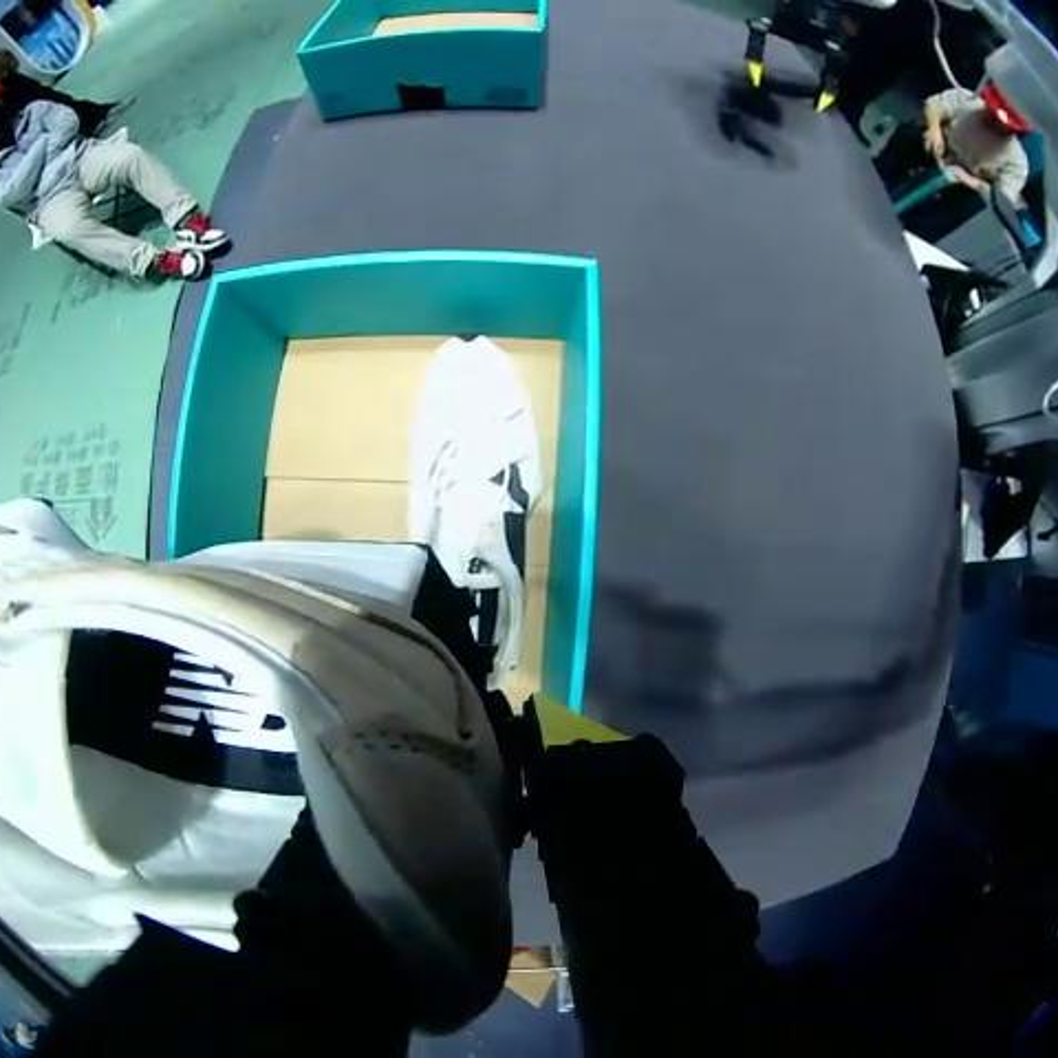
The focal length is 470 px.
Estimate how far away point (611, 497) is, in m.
0.424
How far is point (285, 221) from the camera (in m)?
0.420
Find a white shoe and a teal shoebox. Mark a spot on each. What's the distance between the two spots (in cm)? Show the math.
White shoe: pixel (474, 446), depth: about 33.2 cm
Teal shoebox: pixel (358, 307), depth: about 35.3 cm
Difference in the image plane: about 16.7 cm
Depth difference = 35.3 - 33.2 = 2.1 cm
Straight-line distance = sqrt(difference in the image plane^2 + depth difference^2) = sqrt(16.7^2 + 2.1^2) = 16.8 cm
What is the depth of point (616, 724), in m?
0.420
